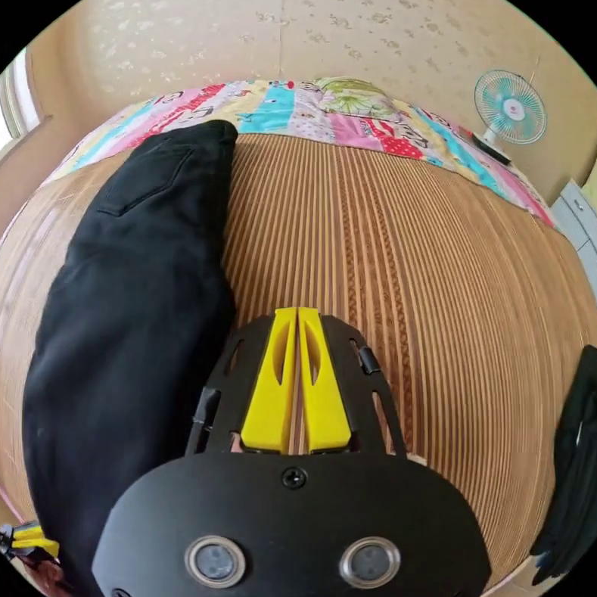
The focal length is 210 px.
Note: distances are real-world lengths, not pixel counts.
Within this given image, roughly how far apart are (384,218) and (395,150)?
281 millimetres

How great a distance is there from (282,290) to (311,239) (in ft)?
0.23

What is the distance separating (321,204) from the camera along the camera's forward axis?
0.825 ft

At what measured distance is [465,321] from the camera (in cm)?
18.7

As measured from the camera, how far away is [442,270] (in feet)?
0.71

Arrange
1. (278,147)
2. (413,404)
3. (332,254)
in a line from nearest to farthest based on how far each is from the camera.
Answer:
(413,404) < (332,254) < (278,147)

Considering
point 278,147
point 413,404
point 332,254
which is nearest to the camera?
point 413,404

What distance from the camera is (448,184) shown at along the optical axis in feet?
1.09

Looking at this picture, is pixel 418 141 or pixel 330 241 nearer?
pixel 330 241

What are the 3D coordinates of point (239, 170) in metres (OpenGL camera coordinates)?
(-0.088, 0.195, -0.281)

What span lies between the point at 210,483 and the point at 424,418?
0.17m

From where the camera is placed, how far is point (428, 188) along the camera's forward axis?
31.0cm

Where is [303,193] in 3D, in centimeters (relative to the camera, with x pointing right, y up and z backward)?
(0.8, 14.0, -26.2)

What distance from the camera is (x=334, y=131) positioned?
1.283 feet

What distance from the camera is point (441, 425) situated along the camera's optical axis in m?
0.14

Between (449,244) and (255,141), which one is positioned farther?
(255,141)

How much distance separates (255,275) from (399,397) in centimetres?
16.8

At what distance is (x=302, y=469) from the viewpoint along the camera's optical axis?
4.3 centimetres

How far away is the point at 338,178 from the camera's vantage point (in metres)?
0.29

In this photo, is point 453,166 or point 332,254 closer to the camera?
point 332,254

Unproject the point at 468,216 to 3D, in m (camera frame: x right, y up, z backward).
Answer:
(0.299, 0.150, -0.285)

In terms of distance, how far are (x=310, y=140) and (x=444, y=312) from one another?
0.39 meters

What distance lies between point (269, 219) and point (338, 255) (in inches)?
3.49
